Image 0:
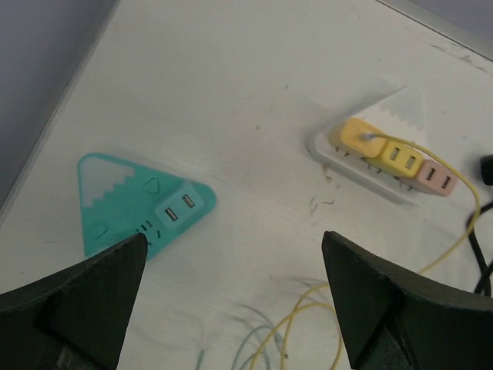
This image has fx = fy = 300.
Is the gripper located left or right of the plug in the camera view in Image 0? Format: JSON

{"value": "left"}

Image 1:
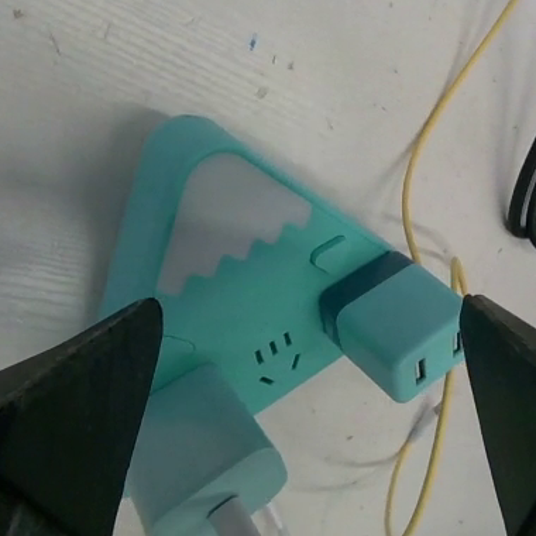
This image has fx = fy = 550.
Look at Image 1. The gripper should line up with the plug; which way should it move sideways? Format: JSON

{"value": "right"}

